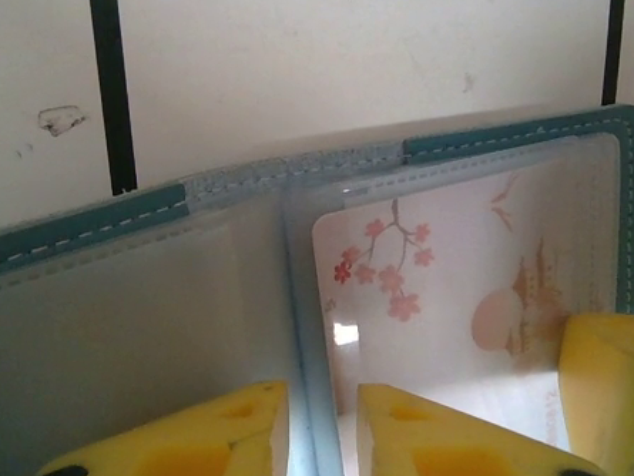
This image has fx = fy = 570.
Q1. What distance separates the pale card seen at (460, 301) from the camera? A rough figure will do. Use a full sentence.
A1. The pale card seen at (460, 301) sits 11 centimeters from the camera.

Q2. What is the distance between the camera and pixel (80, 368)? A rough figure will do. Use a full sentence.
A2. Pixel (80, 368) sits 9 centimeters from the camera.

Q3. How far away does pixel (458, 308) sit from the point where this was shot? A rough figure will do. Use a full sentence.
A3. The distance from the camera to pixel (458, 308) comes out to 11 centimeters.

